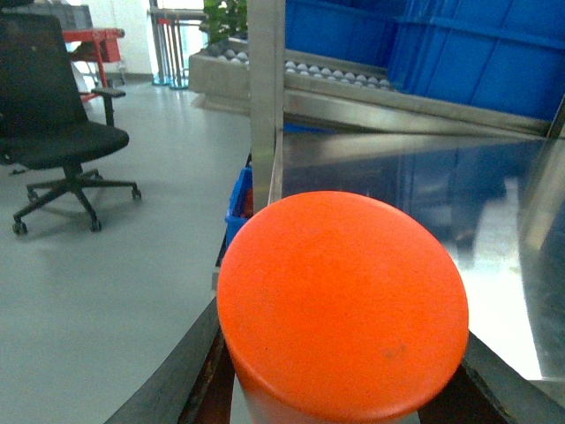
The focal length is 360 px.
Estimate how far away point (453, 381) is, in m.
0.068
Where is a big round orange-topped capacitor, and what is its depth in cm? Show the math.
Pixel: (344, 313)
Edges: (218, 307), (467, 307)
Size in pixels = 467 − 218 = 249 px
True size ≈ 4.5 cm
Distance = focal length × true size / size in pixels = 360 × 4.5 / 249 = 6.5 cm
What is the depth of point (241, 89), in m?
0.723
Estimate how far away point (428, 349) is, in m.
0.060
